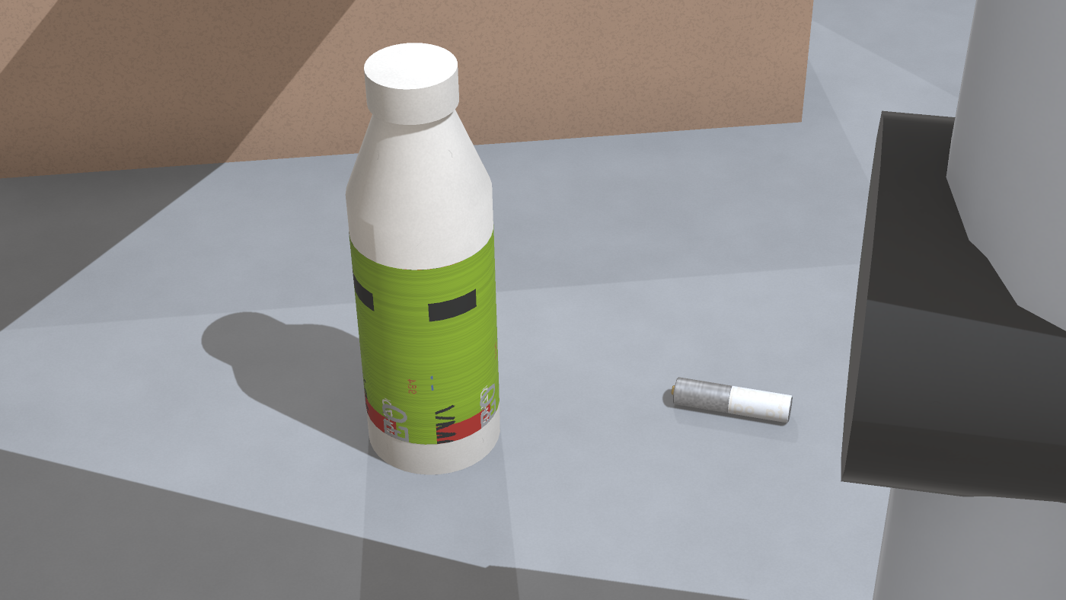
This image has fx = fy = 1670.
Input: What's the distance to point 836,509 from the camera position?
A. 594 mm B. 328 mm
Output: A
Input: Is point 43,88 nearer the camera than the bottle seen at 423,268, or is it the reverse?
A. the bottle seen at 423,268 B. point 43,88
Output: A
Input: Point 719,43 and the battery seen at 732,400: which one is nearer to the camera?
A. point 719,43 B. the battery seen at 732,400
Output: B
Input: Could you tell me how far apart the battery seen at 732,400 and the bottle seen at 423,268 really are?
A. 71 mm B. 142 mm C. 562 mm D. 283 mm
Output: B
